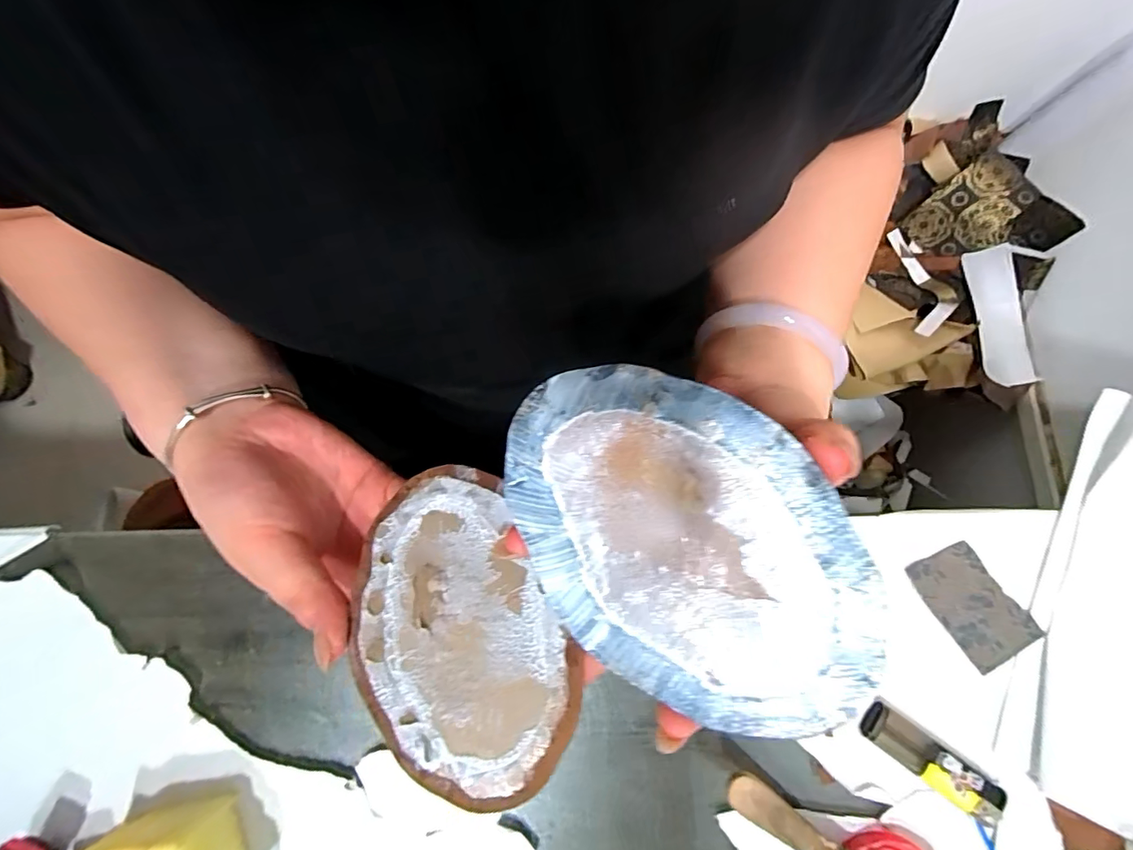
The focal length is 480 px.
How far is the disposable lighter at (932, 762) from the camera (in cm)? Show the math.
Endpoints: (865, 711), (1002, 813)
True size ≈ 10.0 cm
Apparent size = √((1002 - 865)² + (813 - 711)²) = 171 px
Depth = focal length × true size / apparent size = 480 × 10.0 / 171 = 28.1 cm
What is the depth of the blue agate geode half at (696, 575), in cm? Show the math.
Endpoints: (510, 429), (885, 670)
True size ≈ 14.5 cm
Apparent size = √((885 - 510)² + (670 - 429)²) = 446 px
Depth = focal length × true size / apparent size = 480 × 14.5 / 446 = 15.6 cm
